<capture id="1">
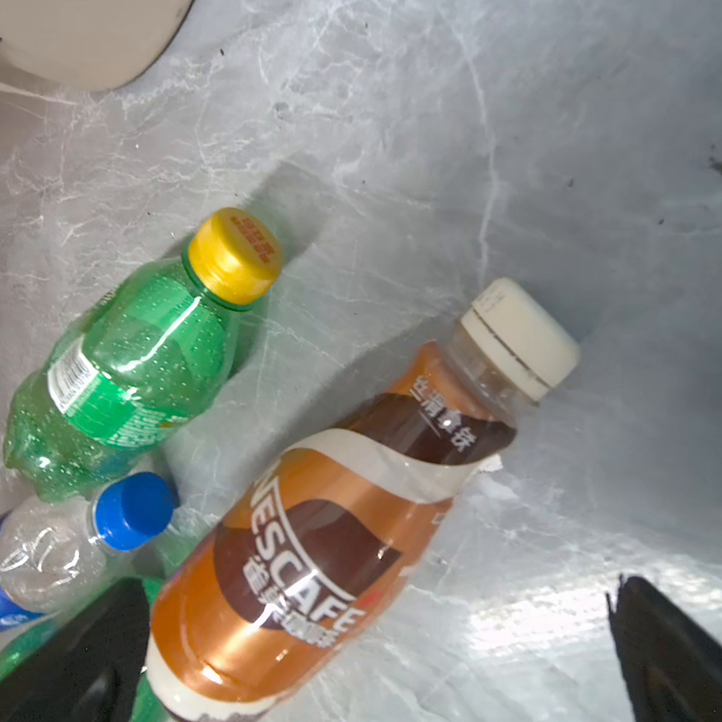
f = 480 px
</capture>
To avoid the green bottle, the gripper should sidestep right.
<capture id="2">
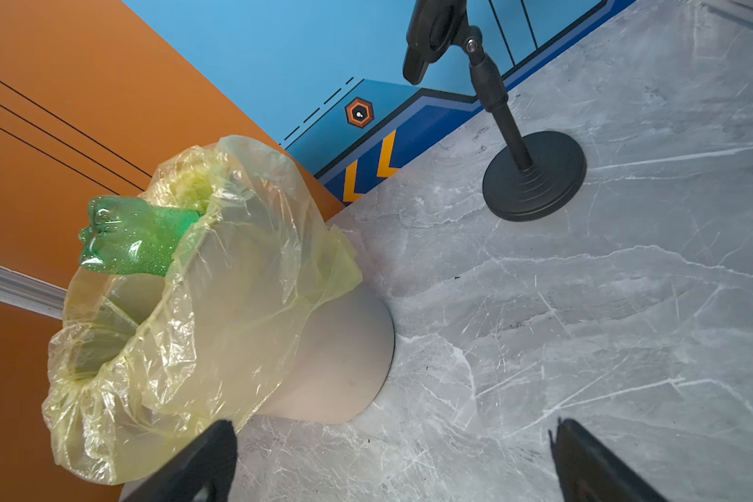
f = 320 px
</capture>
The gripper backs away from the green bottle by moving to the right.
